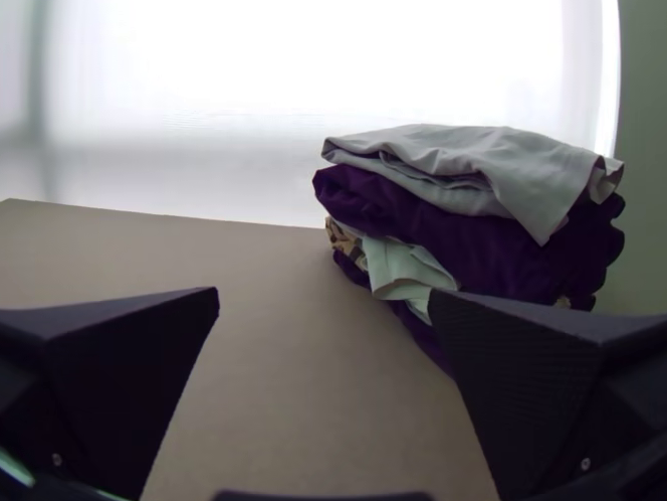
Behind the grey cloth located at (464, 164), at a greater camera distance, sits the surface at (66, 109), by 0.34 meters.
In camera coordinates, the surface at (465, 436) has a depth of 0.21 meters.
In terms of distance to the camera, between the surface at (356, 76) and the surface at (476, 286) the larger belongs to the surface at (356, 76).
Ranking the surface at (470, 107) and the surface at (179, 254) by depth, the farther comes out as the surface at (470, 107).
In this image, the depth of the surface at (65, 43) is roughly 0.52 meters.
